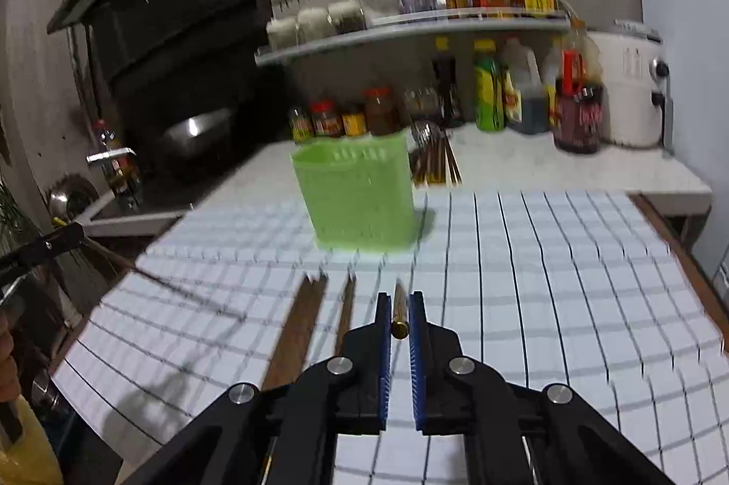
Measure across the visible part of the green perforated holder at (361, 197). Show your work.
Physical size ≈ 16.2 cm
Opposite edges: (347, 138), (364, 252)
Size in pixels = √((364 − 347)² + (252 − 138)²) = 115 px
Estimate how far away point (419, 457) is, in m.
0.195
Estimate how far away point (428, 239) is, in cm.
43.0
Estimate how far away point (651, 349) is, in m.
0.219
